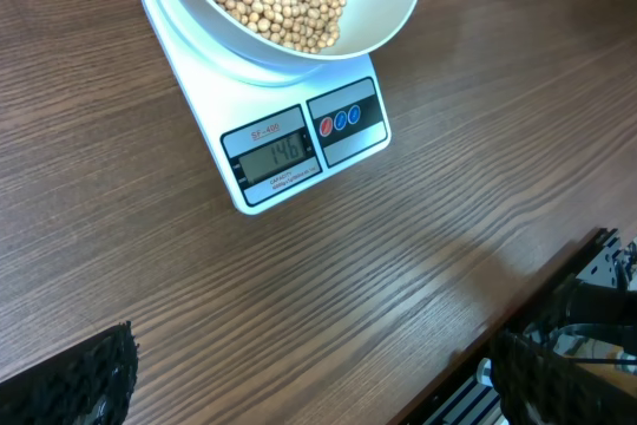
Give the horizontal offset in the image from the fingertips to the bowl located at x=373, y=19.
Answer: 0.033 m to the right
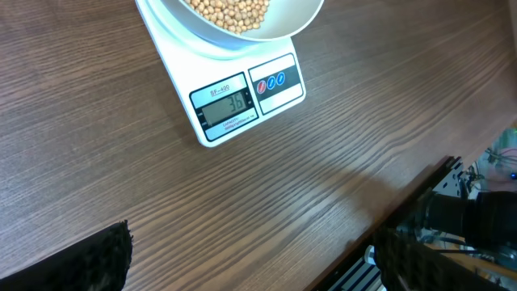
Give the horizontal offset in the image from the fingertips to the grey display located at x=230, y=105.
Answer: 0.030 m to the left
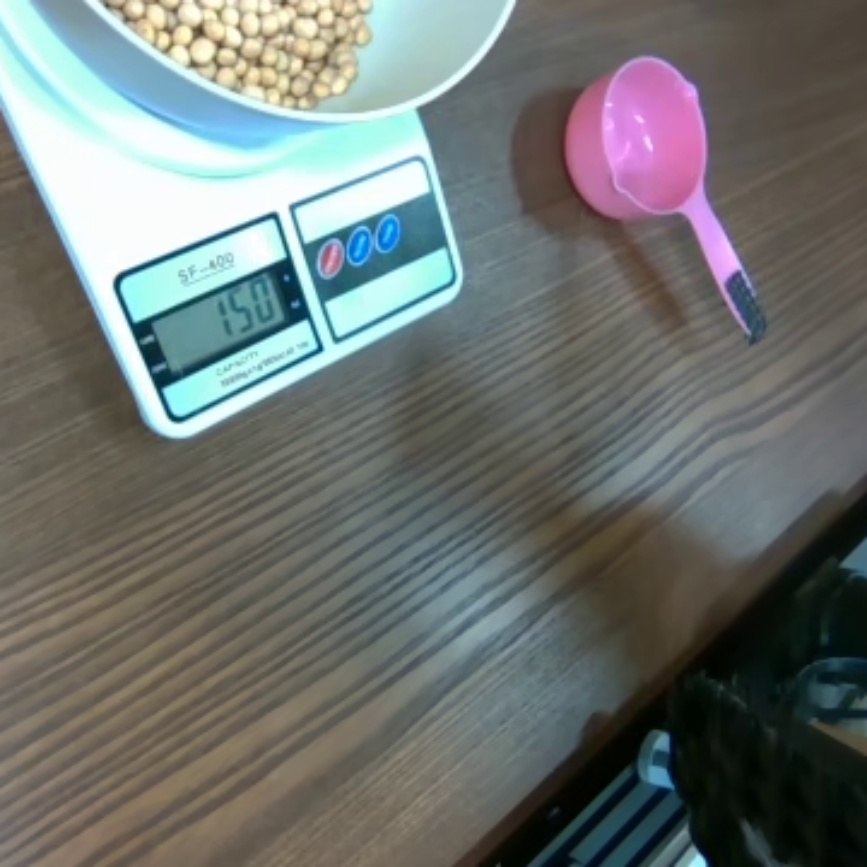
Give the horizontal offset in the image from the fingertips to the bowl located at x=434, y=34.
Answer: 0.034 m to the right
